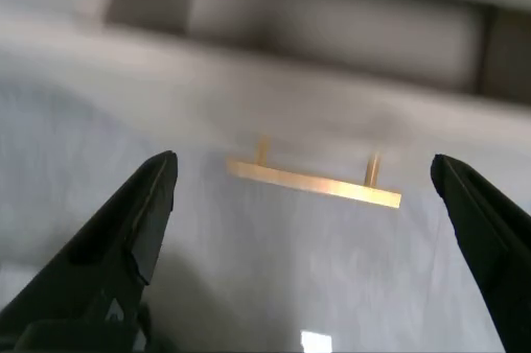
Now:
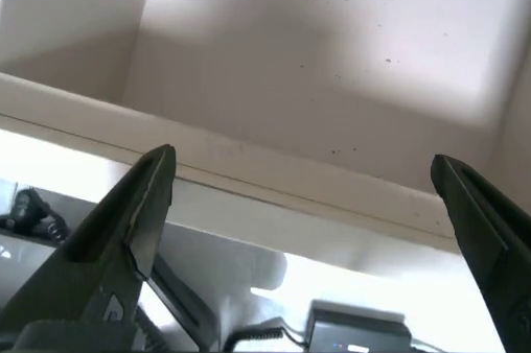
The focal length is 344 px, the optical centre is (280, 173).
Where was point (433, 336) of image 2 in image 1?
out of view
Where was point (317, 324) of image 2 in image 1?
out of view
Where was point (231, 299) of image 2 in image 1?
out of view
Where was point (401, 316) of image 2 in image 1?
out of view
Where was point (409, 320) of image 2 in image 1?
out of view
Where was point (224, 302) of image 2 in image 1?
out of view
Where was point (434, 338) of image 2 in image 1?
out of view
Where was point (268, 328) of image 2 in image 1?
out of view
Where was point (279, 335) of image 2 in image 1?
out of view
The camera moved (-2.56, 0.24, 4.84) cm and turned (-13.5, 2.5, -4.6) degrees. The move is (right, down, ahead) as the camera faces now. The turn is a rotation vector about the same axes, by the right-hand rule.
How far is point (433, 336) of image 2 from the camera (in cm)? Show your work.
Same point in image 1: out of view, so can't triangulate
Depth by eye: about 67.1 cm
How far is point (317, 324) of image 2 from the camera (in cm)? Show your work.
Same point in image 1: out of view, so can't triangulate
Depth by eye: about 65.7 cm
